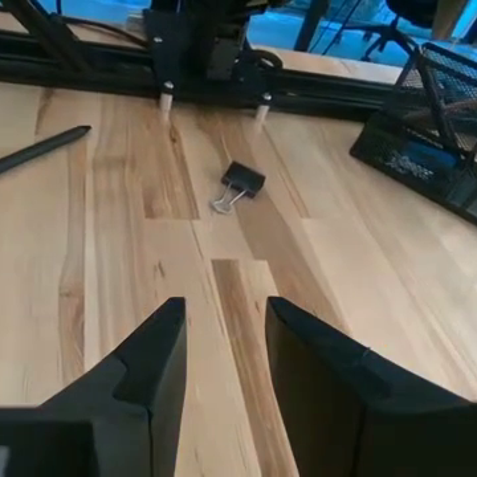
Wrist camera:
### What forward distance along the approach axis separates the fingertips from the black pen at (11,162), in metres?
It's 0.228 metres.

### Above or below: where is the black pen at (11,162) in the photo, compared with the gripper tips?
The black pen at (11,162) appears above the gripper tips in the photo.

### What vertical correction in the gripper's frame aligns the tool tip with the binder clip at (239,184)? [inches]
Move the gripper 1.2 inches down.

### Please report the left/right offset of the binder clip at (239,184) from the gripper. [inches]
That's 1.1 inches to the right.

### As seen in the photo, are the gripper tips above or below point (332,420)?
In the photo, the gripper tips are above point (332,420).

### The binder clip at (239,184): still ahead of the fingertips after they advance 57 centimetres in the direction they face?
No.

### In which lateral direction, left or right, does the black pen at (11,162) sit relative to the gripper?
The black pen at (11,162)? left.

